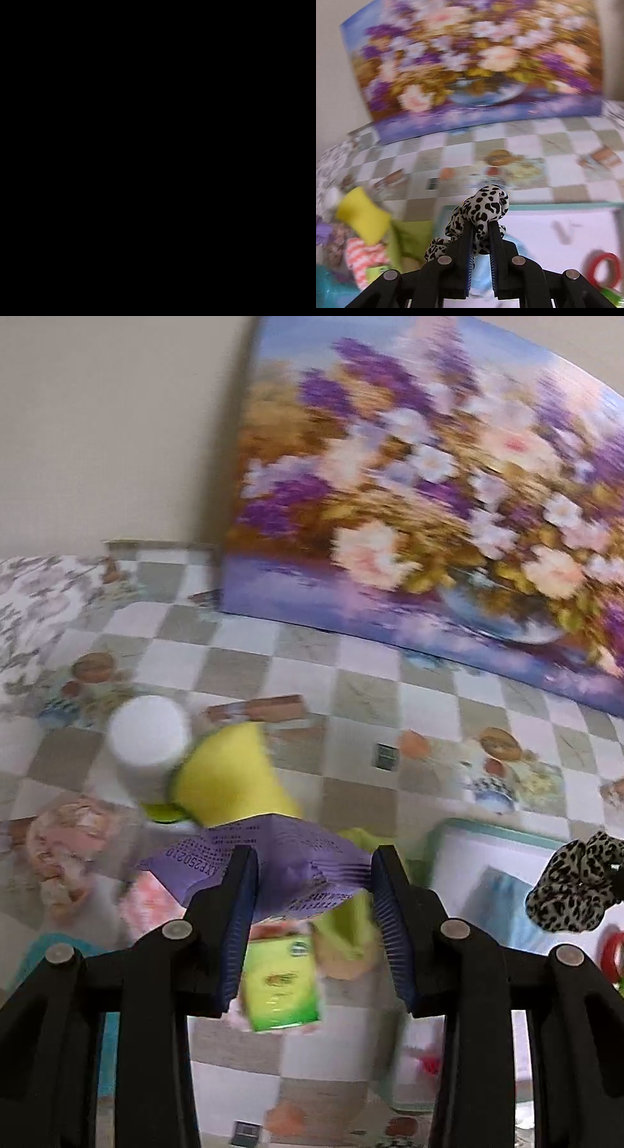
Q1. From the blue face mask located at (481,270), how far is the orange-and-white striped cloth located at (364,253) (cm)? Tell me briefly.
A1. About 21.3 centimetres apart.

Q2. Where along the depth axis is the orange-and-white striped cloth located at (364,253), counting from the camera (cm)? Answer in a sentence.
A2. I'd say 23.2 centimetres.

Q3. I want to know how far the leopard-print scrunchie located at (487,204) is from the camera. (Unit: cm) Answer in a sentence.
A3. It's about 11.3 centimetres away.

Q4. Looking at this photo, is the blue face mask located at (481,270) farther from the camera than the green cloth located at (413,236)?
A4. nope

